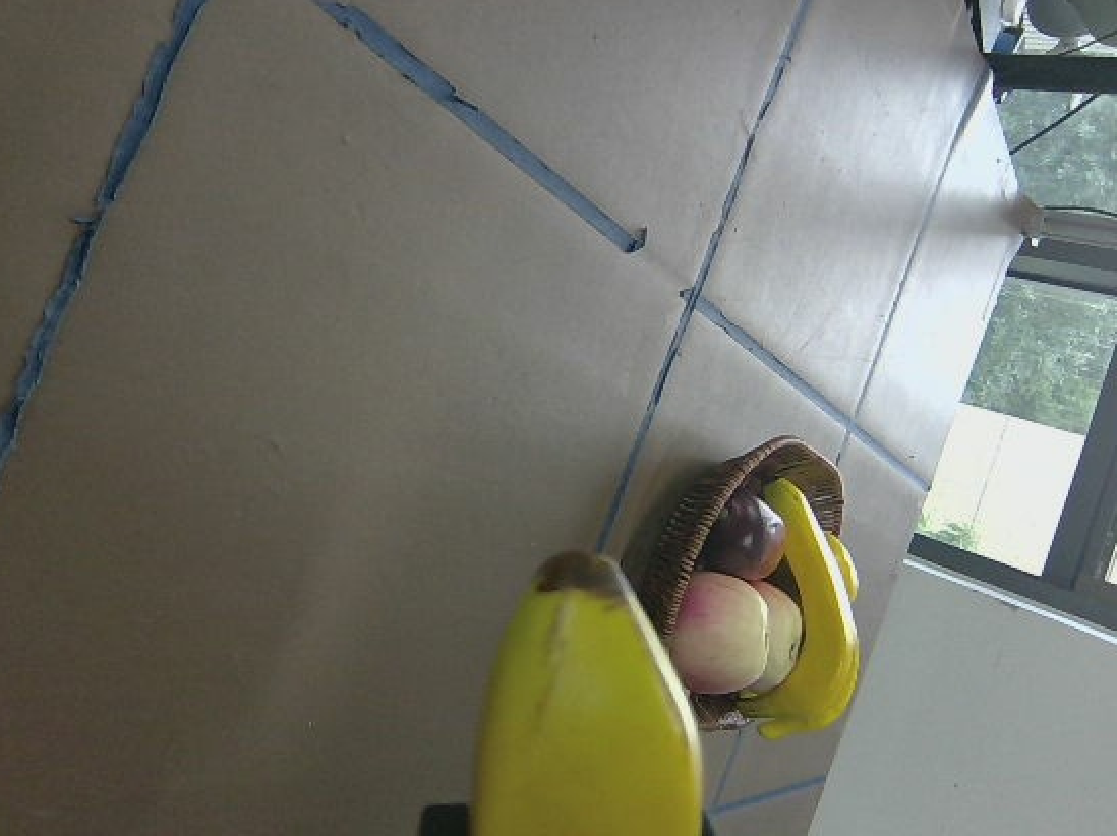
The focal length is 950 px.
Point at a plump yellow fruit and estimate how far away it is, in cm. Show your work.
Pixel: (591, 749)
Edge pixels: (489, 693), (682, 693)
Span in pixels = 682 - 489 = 193 px
Physical span: about 5.6 cm
Distance from the camera = focal length * physical span / span in pixels = 950 * 5.6 / 193 = 27.6 cm
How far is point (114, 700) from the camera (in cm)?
35.2
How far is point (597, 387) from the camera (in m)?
0.554
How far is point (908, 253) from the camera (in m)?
0.933
